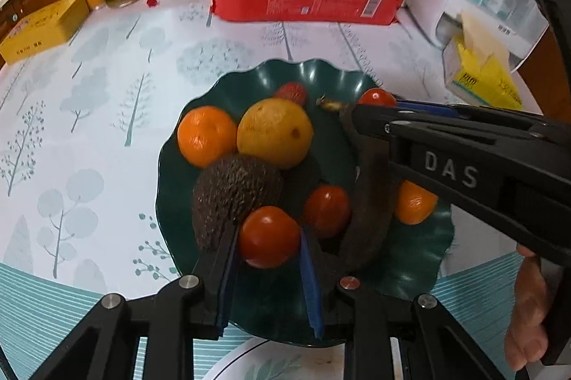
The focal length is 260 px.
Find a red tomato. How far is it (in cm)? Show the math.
Position in the image: (269, 237)
Edges: (242, 256), (293, 219)
Apparent size = sqrt((293 - 242)^2 + (256 - 219)^2) = 63 px
Actual size ≈ 2.9 cm
Distance from the camera = focal length * actual size / apparent size = 260 * 2.9 / 63 = 12.0 cm
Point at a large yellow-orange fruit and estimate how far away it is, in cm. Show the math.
Position in the image: (274, 131)
Edges: (242, 118), (311, 144)
Apparent size = sqrt((311 - 242)^2 + (144 - 118)^2) = 74 px
Actual size ≈ 5.1 cm
Distance from the camera = focal length * actual size / apparent size = 260 * 5.1 / 74 = 17.9 cm
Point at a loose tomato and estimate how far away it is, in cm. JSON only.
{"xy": [328, 209], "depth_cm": 16.3}
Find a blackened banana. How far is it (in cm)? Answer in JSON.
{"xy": [368, 216], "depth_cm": 16.2}
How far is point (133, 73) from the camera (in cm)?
25.6
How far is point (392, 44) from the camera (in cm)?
31.4
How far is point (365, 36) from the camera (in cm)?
31.5
